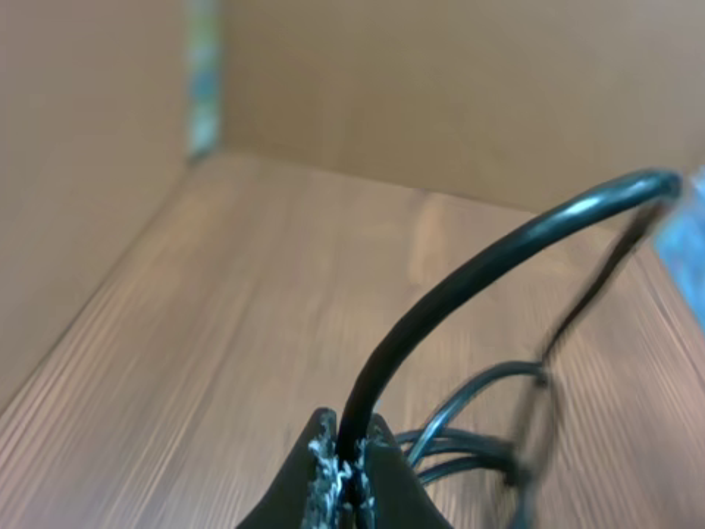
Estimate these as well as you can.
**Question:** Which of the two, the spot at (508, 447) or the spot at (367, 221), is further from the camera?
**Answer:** spot at (367, 221)

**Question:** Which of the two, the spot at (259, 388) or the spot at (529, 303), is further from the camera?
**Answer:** spot at (529, 303)

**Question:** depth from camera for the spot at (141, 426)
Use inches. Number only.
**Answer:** 17.6

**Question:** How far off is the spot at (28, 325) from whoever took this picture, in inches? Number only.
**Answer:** 17.9

